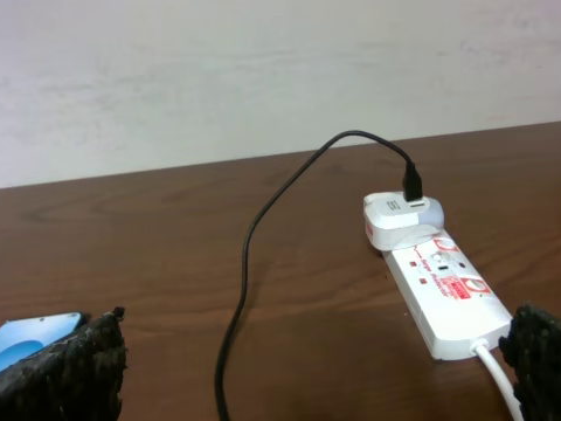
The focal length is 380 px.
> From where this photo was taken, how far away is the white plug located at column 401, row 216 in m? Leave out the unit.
0.331
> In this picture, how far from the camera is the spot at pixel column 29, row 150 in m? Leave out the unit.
0.604
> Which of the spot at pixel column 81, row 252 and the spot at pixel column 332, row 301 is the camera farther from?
spot at pixel column 81, row 252
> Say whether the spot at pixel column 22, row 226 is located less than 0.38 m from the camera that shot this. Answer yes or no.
No.
